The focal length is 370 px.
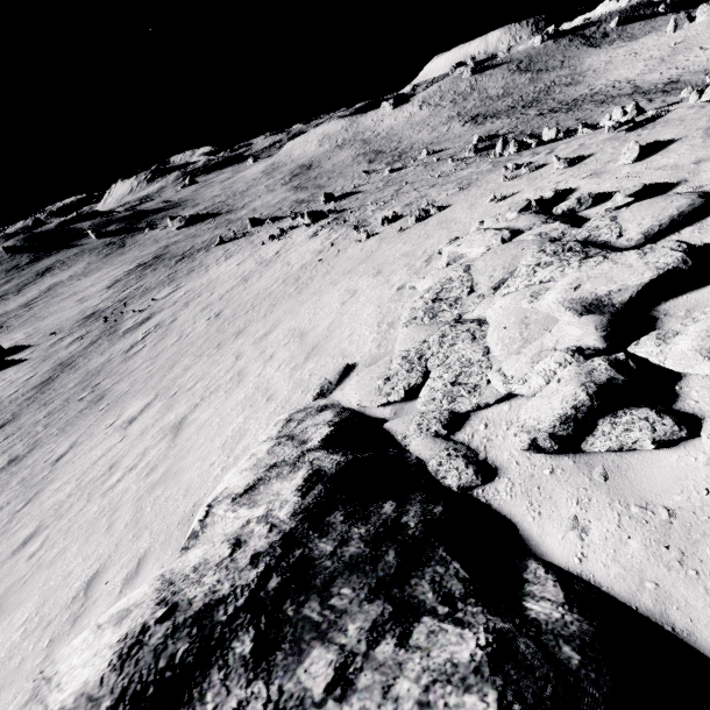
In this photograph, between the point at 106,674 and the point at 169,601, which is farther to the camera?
the point at 169,601

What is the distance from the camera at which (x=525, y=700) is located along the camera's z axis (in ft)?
6.26

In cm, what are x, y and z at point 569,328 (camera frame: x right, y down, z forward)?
(253, -31, 440)

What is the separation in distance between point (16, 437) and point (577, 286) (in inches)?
820

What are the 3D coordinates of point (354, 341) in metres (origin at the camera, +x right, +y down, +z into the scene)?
(-0.02, -0.31, 8.49)

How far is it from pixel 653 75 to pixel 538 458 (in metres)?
72.3

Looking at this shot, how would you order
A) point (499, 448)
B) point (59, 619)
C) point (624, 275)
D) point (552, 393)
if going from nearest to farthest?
point (552, 393)
point (499, 448)
point (624, 275)
point (59, 619)

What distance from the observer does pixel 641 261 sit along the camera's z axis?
4403 mm

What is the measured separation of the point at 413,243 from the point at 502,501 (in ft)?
33.3

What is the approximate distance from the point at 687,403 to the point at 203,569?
448 cm

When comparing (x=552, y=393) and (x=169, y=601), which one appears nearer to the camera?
(x=169, y=601)

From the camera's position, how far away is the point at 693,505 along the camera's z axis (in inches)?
107

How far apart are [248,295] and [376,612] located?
59.0 ft

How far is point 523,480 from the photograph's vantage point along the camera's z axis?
11.9ft

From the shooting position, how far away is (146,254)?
57.2 meters

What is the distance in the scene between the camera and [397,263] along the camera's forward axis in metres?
11.4

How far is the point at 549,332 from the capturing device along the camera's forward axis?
4.57 metres

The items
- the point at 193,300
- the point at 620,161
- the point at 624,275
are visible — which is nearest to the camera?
the point at 624,275

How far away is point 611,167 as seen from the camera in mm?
8721

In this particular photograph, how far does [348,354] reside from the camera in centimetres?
813

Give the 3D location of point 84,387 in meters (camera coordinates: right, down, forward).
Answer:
(-12.97, 1.52, 17.74)

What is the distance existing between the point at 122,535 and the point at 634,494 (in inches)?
332

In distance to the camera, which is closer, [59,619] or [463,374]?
[463,374]
